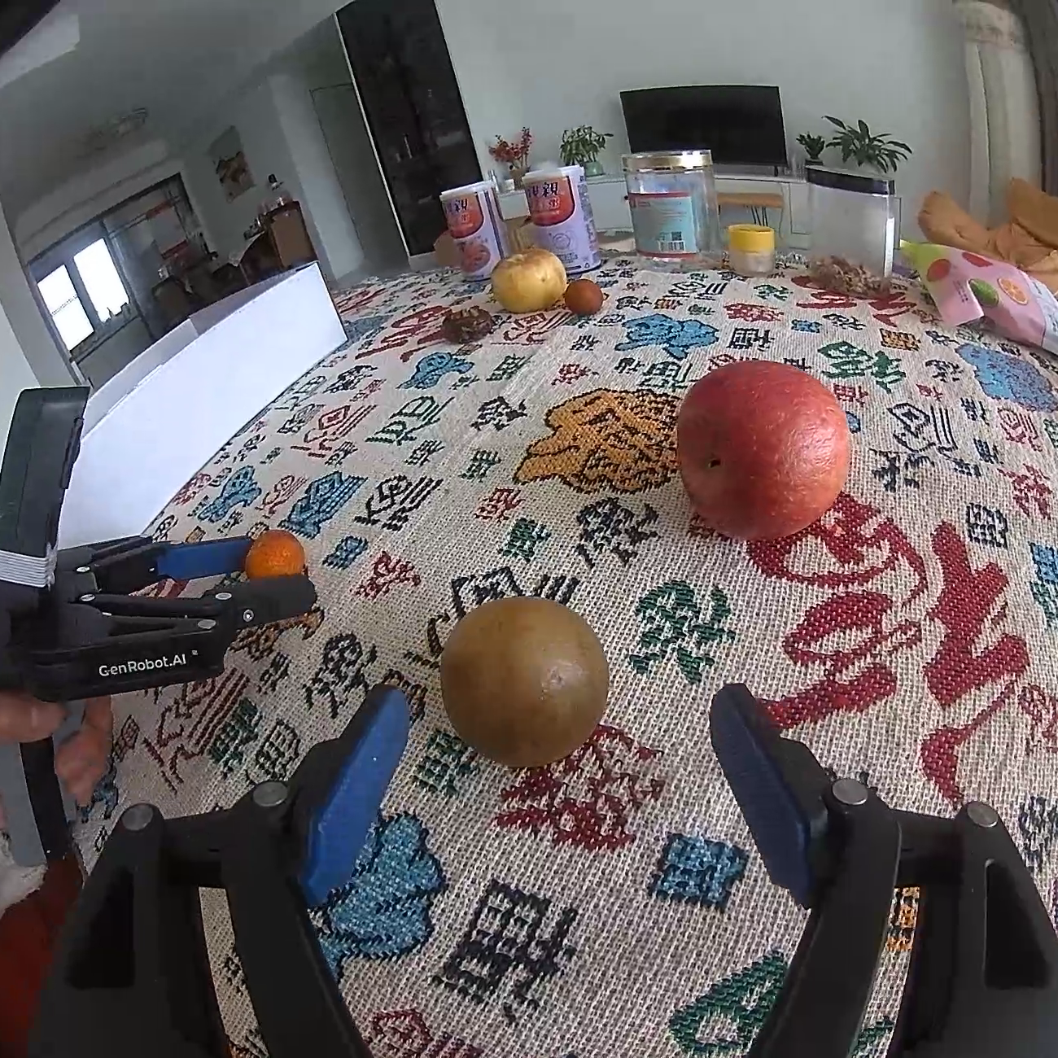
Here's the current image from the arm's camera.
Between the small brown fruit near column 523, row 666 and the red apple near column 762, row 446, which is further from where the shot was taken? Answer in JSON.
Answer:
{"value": "red apple"}
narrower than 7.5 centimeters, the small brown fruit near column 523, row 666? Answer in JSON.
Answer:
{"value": true}
